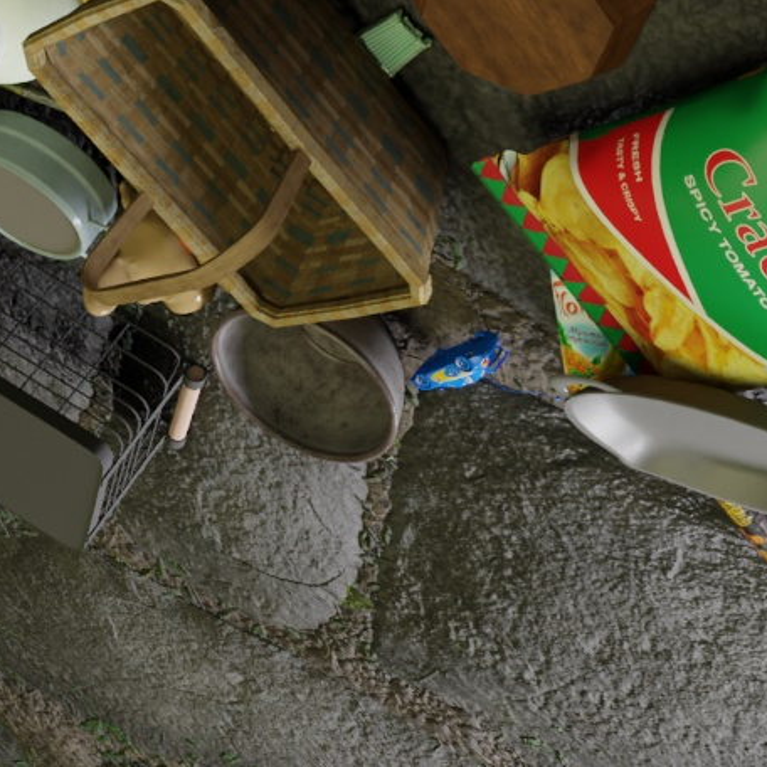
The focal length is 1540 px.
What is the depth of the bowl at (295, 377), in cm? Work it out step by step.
Edge pixels: (215, 378), (404, 378)
Real size ≈ 13.2 cm
Apparent size = 404 - 215 = 189 px
Depth = focal length × real size / apparent size = 1540 × 13.2 / 189 = 107.6 cm
